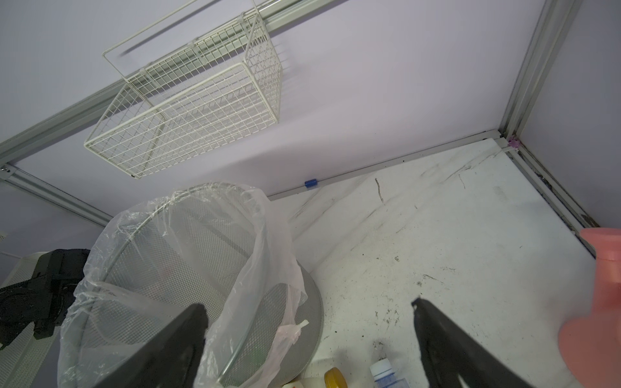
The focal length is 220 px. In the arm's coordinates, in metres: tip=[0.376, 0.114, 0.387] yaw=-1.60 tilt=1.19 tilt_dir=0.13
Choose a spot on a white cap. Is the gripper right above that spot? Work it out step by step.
White cap: at (380, 368)
Where the gripper would land: (386, 360)
Offset right in the picture ≈ -0.011 m
Offset up in the picture ≈ -0.008 m
Picture right, in the arm's axes = (cos(yaw), sin(yaw)) = (cos(-1.60), sin(-1.60)) = (-0.029, -1.000)
Picture up, in the arm's axes = (-sin(yaw), cos(yaw)) = (1.000, -0.029)
Move = offset right × picture right + offset up × picture up = -0.011 × (-0.029, -1.000) + (-0.008) × (1.000, -0.029) = (-0.008, 0.011) m
Goal = tip + move = (0.376, 0.114) + (-0.008, 0.011) = (0.368, 0.125) m
Length of the move = √((-0.008)² + 0.011²) = 0.014 m
Lined up (within 0.02 m)? 0.014 < 0.02, so yes
